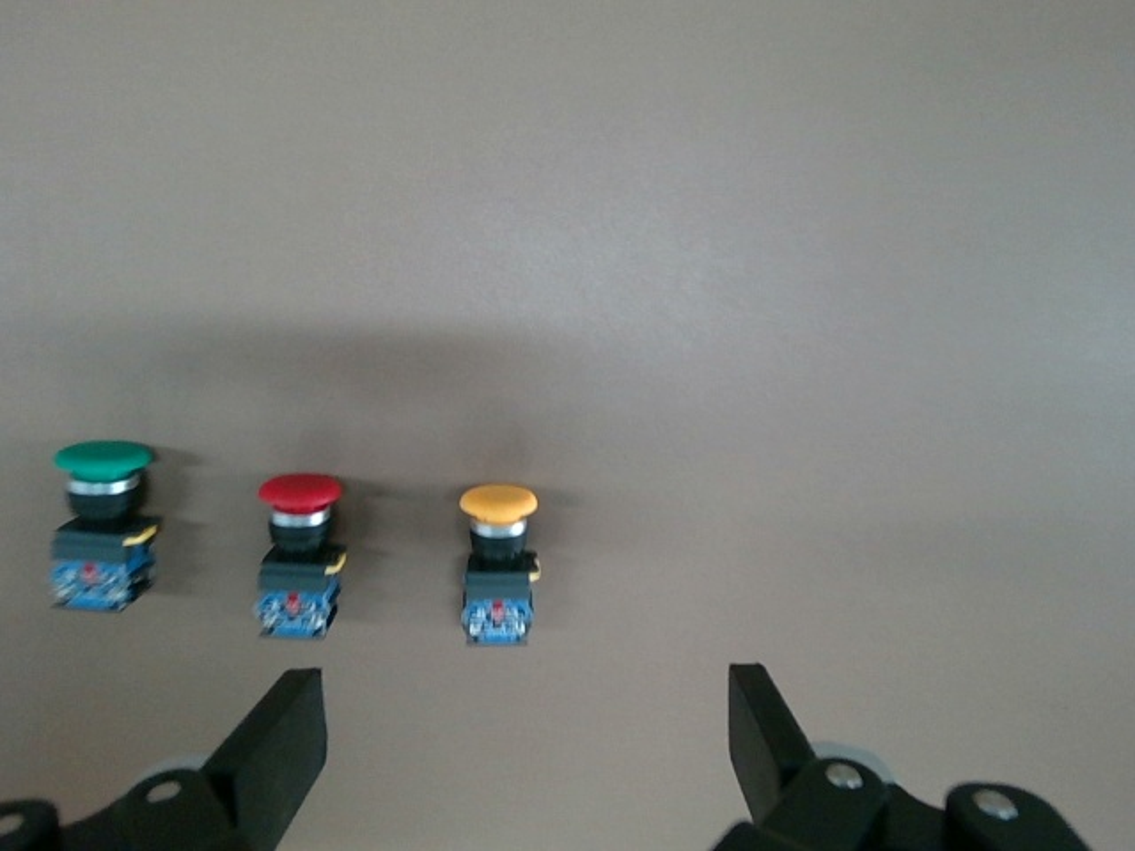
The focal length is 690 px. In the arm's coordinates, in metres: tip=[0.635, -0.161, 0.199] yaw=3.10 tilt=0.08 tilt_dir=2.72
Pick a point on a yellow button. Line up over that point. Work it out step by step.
Yellow button: pixel (490, 504)
Going straight down, the gripper lands at: (517, 485)
Gap right in the image ≈ -0.015 m
Gap up in the image ≈ -0.007 m
Image right, in the arm's axes = (cos(yaw), sin(yaw)) = (cos(3.10), sin(3.10)) = (-0.999, 0.042)
Image up, in the arm's axes = (-sin(yaw), cos(yaw)) = (-0.042, -0.999)
Move = gap right * image right + gap up * image up = -0.015 * (-0.999, 0.042) + (-0.007) * (-0.042, -0.999) = (0.015, 0.006) m
Goal = tip + move = (0.635, -0.161) + (0.015, 0.006) = (0.650, -0.155) m
Distance to move = sqrt(0.015^2 + 0.006^2) = 0.016 m
Lined up before moving (within 0.02 m)? 0.016 < 0.02, so yes
